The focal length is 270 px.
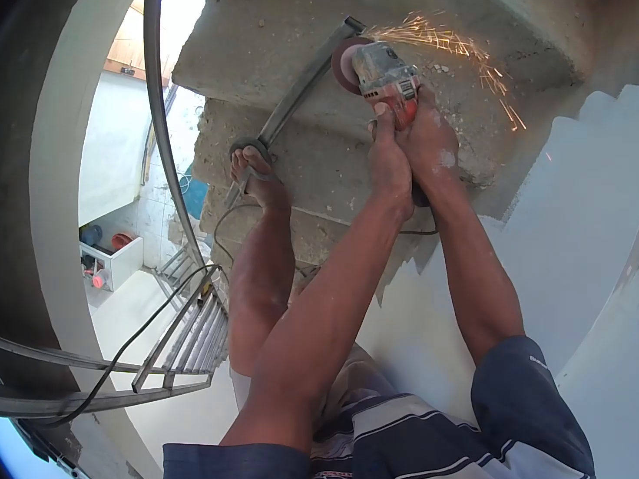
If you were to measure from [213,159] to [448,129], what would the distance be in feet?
2.03

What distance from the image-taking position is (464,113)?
441 mm

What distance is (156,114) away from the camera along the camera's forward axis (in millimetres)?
432

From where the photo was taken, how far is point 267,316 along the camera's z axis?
313mm

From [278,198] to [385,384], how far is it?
52.4 centimetres

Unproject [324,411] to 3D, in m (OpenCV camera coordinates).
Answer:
(-0.001, 0.324, 0.430)

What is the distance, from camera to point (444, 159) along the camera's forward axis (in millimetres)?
274

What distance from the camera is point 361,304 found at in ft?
0.90

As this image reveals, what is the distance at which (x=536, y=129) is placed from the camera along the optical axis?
359 mm

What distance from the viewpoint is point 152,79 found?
0.35 meters

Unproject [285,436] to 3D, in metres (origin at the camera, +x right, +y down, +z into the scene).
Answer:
(-0.035, 0.165, 0.180)

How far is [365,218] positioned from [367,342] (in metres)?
0.79

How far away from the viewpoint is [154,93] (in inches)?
14.98

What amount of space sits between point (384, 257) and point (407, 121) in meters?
0.17

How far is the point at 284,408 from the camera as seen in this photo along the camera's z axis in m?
0.21

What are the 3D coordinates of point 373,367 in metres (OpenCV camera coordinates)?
(0.126, 0.315, 0.593)
